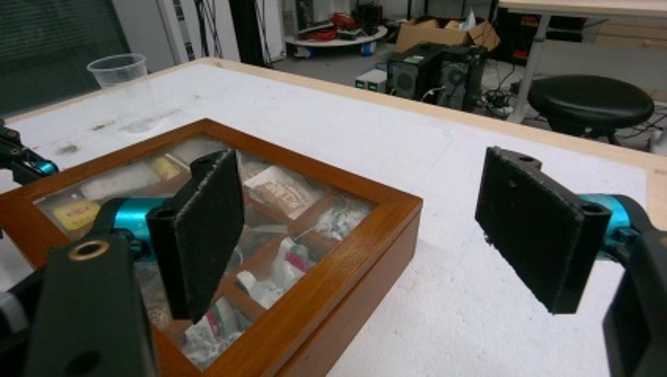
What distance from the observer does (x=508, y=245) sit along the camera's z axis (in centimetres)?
9.6

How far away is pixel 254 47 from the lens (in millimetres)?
1453

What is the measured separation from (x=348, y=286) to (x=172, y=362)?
94 mm

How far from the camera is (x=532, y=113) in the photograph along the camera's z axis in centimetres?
180.8

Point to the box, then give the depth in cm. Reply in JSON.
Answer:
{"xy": [346, 259], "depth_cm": 20.5}

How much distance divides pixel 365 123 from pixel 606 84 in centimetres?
99.7

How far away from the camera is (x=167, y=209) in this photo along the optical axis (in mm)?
75

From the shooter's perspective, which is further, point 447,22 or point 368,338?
point 447,22

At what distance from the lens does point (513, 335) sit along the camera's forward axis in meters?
0.224

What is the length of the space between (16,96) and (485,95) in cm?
284.6

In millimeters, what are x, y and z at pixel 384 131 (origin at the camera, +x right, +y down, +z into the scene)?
(69, -76, 460)

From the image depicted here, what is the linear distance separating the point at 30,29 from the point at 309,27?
1.874 metres

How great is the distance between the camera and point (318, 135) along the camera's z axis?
457 mm

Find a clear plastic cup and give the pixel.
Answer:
[120,77]

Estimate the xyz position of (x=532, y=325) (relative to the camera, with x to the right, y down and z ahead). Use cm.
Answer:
(13.5, 9.3, 22.9)

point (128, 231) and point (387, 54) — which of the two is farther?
point (387, 54)

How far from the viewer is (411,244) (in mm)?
263

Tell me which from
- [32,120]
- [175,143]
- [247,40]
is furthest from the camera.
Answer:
[247,40]

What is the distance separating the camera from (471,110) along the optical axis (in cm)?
188.4
